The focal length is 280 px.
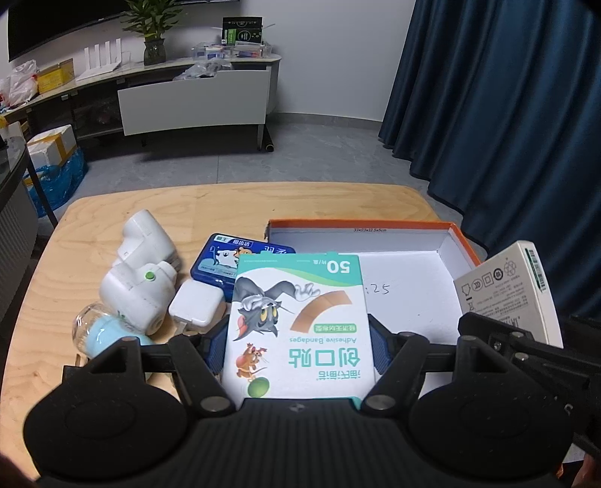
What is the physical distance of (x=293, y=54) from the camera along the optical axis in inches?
46.53

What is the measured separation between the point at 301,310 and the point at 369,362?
0.040 m

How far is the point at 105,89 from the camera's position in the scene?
82.5 cm

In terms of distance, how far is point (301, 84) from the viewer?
52.25 inches

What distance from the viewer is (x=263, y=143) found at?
125.3 cm

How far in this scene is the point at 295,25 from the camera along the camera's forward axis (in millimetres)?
1049

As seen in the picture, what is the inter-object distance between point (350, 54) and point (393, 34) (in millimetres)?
287

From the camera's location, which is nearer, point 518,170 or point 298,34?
point 518,170

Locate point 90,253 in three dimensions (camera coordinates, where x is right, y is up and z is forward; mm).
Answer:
(-252, 4, 270)

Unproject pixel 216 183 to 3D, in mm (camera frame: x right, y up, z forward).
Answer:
(-325, 287, 1033)

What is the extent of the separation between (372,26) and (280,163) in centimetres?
93.9

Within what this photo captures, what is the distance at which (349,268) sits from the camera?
14.8cm

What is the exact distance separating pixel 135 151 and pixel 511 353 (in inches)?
58.93

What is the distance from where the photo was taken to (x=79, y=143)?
93.7cm

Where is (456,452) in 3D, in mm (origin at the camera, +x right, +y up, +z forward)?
(31, -39, 39)

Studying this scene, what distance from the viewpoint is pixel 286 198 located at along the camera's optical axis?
37.8cm

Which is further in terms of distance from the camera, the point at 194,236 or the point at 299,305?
the point at 194,236

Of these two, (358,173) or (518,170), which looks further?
(358,173)

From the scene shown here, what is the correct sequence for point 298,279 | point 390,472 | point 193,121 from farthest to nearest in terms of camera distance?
point 193,121 > point 298,279 > point 390,472

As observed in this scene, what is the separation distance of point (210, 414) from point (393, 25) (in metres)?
1.709

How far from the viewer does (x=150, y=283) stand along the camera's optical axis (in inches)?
8.27

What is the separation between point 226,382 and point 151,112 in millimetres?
1105

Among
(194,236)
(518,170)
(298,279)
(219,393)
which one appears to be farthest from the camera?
(518,170)
